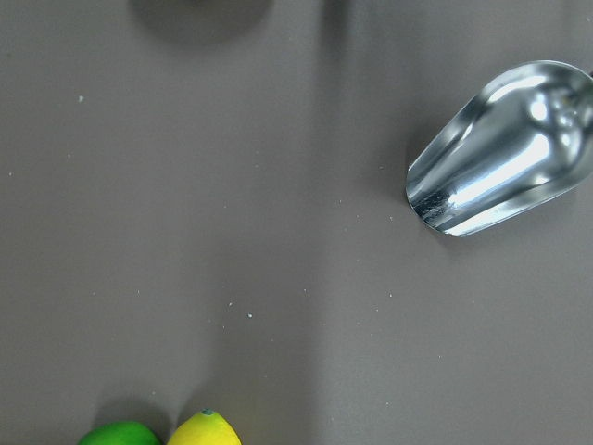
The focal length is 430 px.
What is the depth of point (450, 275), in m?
0.348
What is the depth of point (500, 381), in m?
0.341
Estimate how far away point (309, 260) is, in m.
0.362
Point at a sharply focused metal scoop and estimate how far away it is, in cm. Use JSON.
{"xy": [515, 148], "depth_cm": 32.0}
